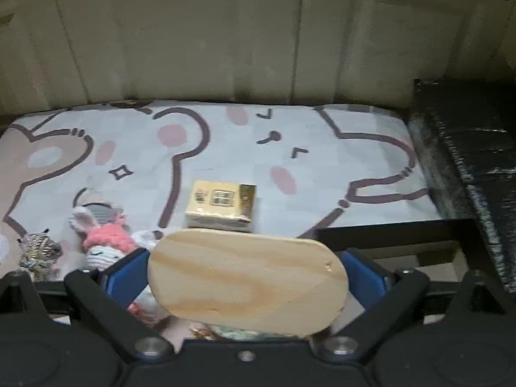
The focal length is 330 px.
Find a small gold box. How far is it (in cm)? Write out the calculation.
Position in the image: (219, 205)
Edges: (188, 203), (252, 208)
Apparent size = sqrt((252 - 188)**2 + (208 - 203)**2) = 64 px
Physical size ~ 7.3 cm
Depth = focal length * physical size / apparent size = 330 * 7.3 / 64 = 37.6 cm
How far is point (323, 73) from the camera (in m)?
0.481
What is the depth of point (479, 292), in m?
0.069
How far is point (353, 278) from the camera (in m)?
0.118
